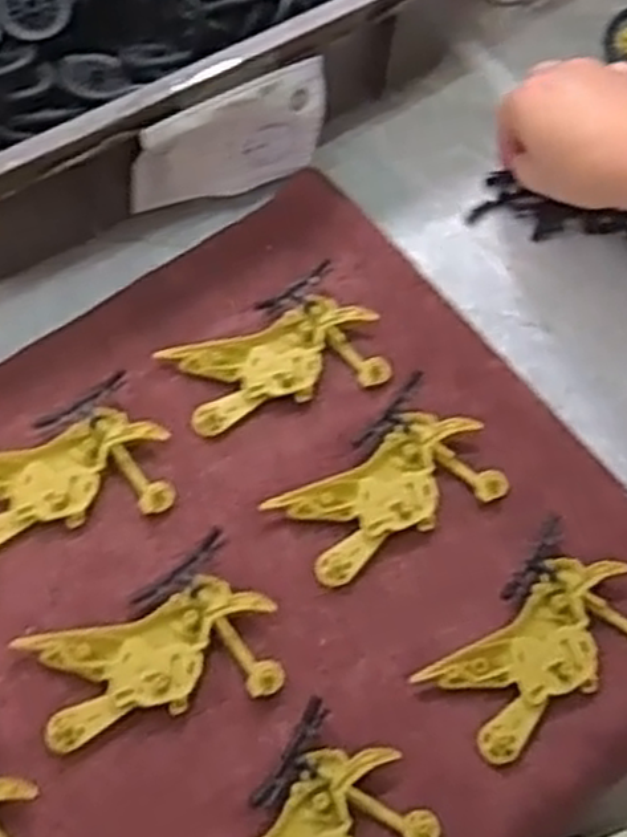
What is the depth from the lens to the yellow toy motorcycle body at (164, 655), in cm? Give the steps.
Edges: (43, 734), (283, 667)
True size parallel to the image plane: about 10.6 cm
Apparent size = sqrt((283 - 43)^2 + (734 - 667)^2) = 249 px
Focal length: about 1030 px
Depth = focal length * true size / apparent size = 1030 * 10.6 / 249 = 43.8 cm
